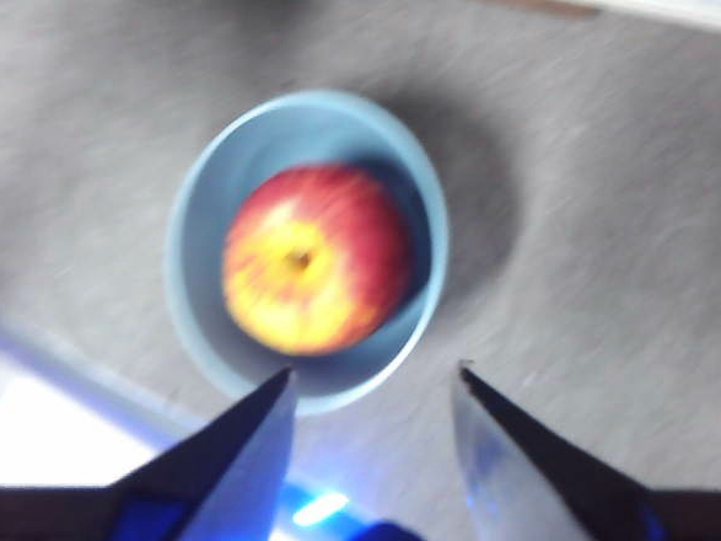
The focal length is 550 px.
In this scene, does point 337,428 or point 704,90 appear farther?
point 704,90

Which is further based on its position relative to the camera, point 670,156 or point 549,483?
point 670,156

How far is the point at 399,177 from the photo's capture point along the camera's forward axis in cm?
23.5

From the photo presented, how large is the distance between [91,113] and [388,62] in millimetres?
194

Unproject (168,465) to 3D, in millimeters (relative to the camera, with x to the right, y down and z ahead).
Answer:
(-24, 25, 71)

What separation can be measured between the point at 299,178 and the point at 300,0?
0.130 m

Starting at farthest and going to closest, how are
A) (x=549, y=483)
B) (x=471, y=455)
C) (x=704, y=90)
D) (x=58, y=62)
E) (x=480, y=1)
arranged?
1. (x=58, y=62)
2. (x=480, y=1)
3. (x=704, y=90)
4. (x=471, y=455)
5. (x=549, y=483)

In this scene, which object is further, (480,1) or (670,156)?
(480,1)

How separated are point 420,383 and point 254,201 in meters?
0.111

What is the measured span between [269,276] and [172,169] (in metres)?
0.145

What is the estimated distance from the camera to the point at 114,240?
0.333 m

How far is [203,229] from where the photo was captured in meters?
0.238

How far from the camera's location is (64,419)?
34.8cm

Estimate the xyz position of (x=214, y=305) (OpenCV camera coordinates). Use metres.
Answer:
(-0.063, 0.015, 0.242)

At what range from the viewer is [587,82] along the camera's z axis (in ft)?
0.738

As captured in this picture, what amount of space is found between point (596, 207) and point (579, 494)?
7.29 inches

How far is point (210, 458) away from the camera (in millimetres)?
73

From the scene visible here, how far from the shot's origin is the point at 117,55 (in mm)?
336

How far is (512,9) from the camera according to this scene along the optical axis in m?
0.238

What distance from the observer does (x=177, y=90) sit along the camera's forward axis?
315 millimetres

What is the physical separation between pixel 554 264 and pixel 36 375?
0.322 m

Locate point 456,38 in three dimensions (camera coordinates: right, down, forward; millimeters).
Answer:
(43, -104, 248)

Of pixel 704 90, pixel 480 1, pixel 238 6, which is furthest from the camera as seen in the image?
pixel 238 6
